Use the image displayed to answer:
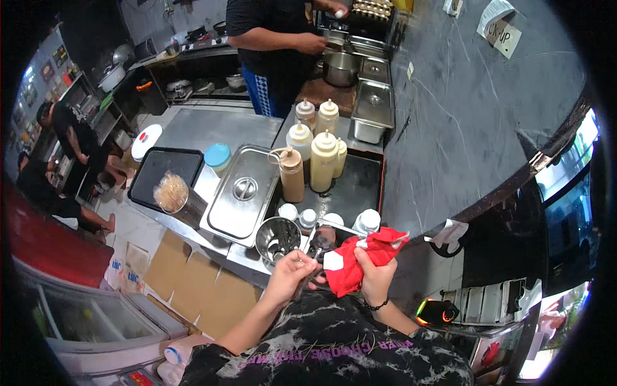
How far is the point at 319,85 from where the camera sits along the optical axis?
97.0cm

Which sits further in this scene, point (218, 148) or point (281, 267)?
point (218, 148)

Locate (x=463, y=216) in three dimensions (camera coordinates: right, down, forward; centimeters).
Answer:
(26.1, 5.1, 24.4)

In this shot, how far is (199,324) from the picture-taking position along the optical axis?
1.102m

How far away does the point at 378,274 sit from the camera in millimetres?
299

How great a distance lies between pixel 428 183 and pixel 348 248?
8.87 inches

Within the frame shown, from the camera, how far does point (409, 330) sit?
0.285 meters

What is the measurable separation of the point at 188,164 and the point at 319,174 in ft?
1.954

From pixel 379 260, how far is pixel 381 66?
1.094 meters

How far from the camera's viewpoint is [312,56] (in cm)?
80.2

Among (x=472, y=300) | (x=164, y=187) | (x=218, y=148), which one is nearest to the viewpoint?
(x=164, y=187)

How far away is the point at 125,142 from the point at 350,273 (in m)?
2.992

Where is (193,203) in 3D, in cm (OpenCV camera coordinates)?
(-34.9, 5.8, 54.4)

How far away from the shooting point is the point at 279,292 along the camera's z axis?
29.3 centimetres

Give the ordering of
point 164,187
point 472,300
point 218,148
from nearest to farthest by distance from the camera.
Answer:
point 164,187, point 218,148, point 472,300

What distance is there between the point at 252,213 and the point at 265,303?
29.1cm

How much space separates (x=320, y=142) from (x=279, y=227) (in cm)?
26.7

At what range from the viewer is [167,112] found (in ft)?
6.924

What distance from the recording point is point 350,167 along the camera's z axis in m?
0.780

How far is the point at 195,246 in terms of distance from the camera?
4.300ft

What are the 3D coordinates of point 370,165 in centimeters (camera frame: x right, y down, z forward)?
(26.5, -7.9, 77.3)

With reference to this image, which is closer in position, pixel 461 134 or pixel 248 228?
pixel 461 134
